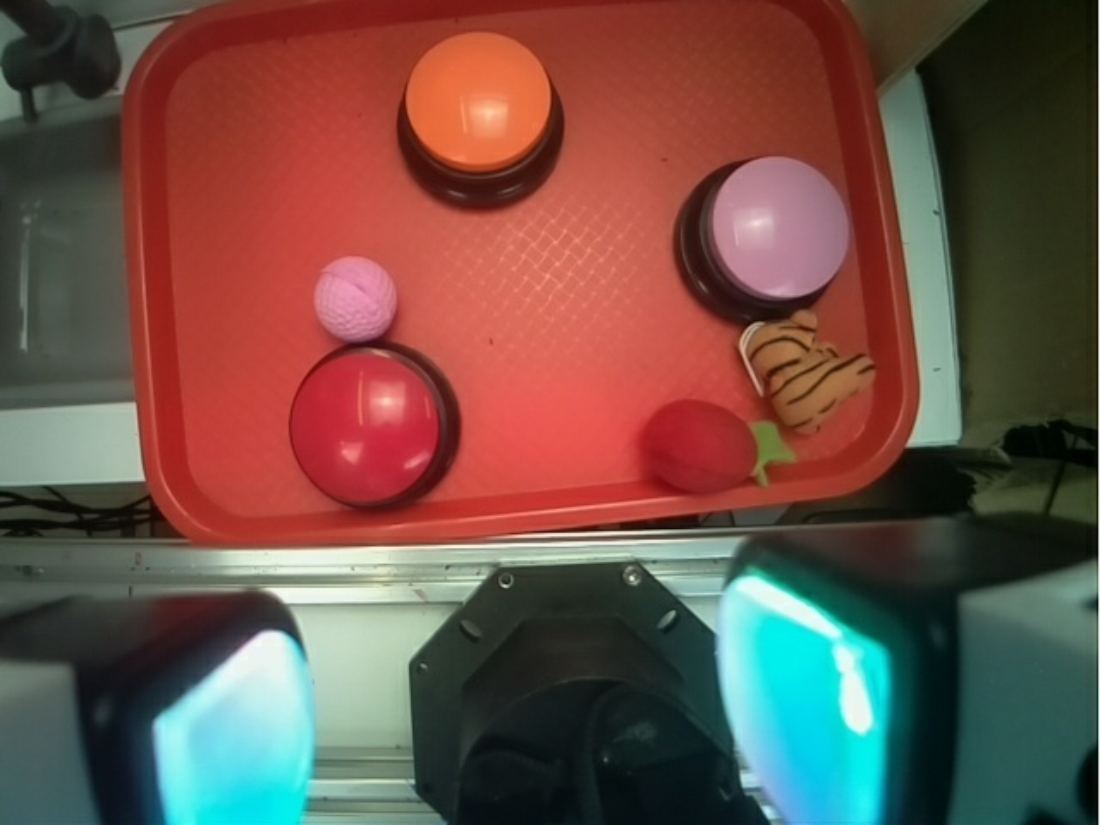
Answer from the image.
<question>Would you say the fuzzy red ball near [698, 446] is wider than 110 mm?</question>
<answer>nope</answer>
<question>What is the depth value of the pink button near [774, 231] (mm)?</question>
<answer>around 269 mm</answer>
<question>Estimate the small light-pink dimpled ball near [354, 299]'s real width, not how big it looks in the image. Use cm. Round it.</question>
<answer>around 4 cm</answer>
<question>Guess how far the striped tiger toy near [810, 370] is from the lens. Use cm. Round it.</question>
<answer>around 27 cm</answer>
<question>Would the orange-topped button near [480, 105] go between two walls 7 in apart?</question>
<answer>yep</answer>
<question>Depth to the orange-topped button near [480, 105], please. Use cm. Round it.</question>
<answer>around 26 cm</answer>
